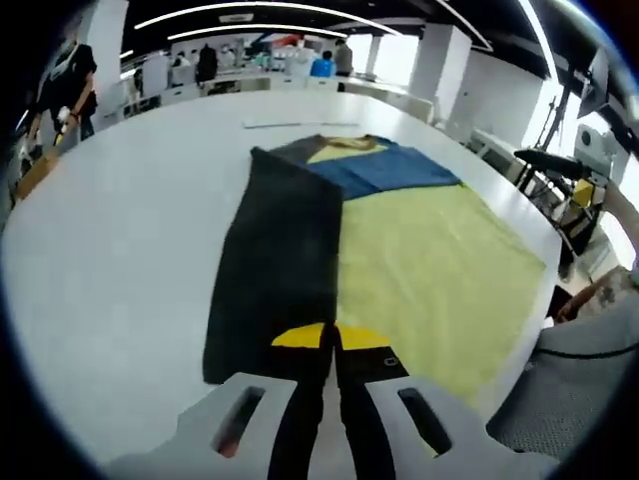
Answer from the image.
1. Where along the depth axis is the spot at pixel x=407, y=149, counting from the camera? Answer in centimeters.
40 cm
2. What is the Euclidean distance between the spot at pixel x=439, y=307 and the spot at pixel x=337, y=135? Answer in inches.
15 in
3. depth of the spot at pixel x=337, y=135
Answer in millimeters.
406 mm
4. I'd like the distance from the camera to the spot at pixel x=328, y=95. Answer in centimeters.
79 cm
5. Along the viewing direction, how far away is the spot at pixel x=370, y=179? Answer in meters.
0.28 m
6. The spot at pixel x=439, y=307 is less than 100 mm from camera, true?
no
